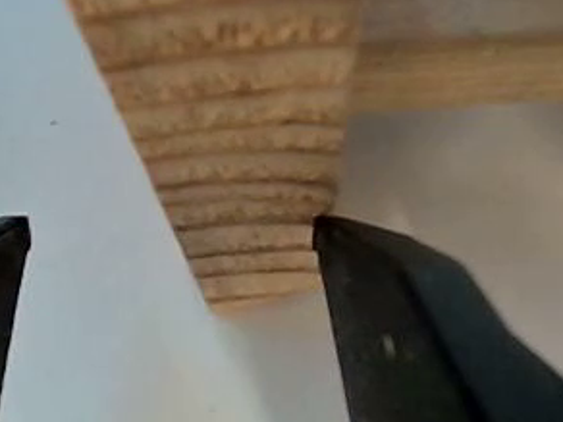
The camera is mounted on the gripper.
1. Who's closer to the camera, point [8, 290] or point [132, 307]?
Point [8, 290]
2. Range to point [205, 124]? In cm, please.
Around 8.0 cm
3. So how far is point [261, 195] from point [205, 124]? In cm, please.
Around 1.9 cm
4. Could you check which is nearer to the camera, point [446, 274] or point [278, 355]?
Point [446, 274]
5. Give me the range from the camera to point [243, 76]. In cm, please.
Around 7.5 cm
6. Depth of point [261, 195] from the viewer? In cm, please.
Around 9.5 cm
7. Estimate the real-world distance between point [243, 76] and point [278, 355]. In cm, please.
Around 6.2 cm
